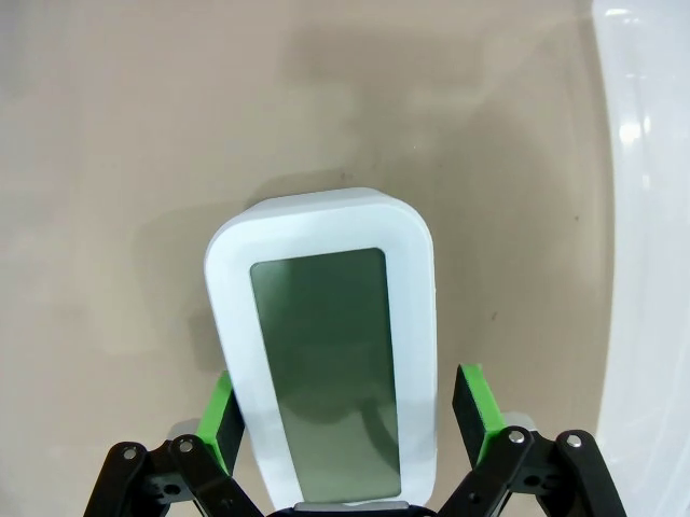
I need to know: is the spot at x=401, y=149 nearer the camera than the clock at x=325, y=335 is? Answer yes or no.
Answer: No.
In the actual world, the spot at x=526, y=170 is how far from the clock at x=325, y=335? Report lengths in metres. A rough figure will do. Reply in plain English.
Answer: From the spot at x=526, y=170 to the clock at x=325, y=335 it is 0.11 m.
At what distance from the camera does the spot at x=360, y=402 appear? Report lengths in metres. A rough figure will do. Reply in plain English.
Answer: Looking through the camera, the spot at x=360, y=402 is about 0.13 m away.
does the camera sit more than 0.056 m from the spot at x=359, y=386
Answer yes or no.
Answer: Yes.
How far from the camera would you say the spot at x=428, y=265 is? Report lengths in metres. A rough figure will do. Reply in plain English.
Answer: From where the picture was taken, the spot at x=428, y=265 is about 0.12 m away.
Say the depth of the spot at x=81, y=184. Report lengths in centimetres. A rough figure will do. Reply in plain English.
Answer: Relative to the camera, the spot at x=81, y=184 sits at a depth of 14 cm.
